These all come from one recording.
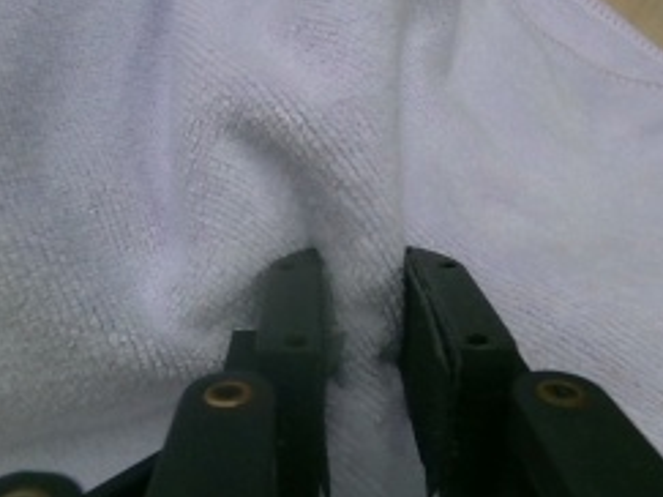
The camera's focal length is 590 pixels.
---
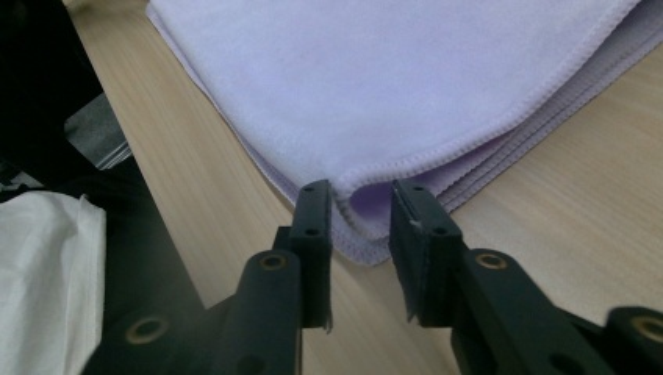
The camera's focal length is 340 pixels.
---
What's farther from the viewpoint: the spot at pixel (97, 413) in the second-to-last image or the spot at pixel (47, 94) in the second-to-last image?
The spot at pixel (47, 94) in the second-to-last image.

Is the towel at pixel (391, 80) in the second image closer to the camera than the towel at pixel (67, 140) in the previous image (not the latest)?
Nope.

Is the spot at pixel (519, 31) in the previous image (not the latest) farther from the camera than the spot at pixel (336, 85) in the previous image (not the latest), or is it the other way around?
The spot at pixel (519, 31) in the previous image (not the latest).

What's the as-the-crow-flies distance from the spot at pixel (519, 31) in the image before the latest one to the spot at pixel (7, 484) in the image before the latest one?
197 mm.

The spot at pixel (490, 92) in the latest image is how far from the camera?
159 mm.

